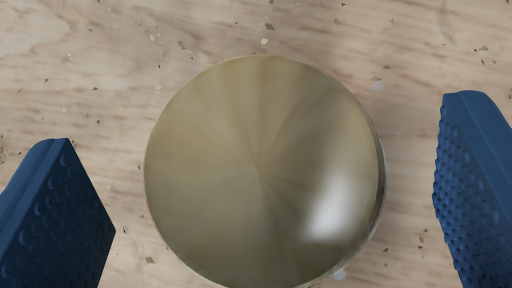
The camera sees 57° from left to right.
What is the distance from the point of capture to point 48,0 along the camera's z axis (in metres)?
0.279

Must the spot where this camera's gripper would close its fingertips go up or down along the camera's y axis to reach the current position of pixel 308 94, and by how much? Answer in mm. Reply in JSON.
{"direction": "up", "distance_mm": 20}

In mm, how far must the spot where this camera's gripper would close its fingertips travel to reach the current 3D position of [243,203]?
11

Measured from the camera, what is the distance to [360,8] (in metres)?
0.253

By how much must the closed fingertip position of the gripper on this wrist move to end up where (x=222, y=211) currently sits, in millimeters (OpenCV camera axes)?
(-9, 10, -6)

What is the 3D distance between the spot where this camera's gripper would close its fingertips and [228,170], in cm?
1.0

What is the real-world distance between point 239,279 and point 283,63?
0.058 meters

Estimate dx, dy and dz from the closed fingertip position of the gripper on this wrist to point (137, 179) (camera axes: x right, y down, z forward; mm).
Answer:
(-65, 12, 129)

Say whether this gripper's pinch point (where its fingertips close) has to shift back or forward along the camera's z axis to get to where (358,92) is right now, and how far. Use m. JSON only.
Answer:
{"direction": "forward", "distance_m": 0.118}

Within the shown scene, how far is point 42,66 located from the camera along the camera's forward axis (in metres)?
0.275

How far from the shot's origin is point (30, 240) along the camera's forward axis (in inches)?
4.11

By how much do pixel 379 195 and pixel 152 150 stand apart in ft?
0.201

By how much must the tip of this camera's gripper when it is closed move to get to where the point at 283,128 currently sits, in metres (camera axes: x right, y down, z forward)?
(0.007, -0.011, -0.006)

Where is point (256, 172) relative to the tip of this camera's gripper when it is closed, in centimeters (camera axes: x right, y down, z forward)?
(0.0, 0.0, -0.7)

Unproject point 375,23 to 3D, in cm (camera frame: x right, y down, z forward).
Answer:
(6.3, -6.4, 25.2)

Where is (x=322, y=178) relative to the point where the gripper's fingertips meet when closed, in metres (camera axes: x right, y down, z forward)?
(0.016, 0.002, -0.009)

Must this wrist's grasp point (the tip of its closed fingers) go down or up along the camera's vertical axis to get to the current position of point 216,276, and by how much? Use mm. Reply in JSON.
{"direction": "down", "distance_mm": 27}

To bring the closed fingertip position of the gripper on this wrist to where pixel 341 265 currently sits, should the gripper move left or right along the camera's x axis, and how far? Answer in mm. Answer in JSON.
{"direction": "right", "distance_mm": 21}

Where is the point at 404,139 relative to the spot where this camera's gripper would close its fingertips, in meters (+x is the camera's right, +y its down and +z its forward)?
(0.076, -0.010, 0.112)

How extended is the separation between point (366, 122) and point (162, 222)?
2.35 inches
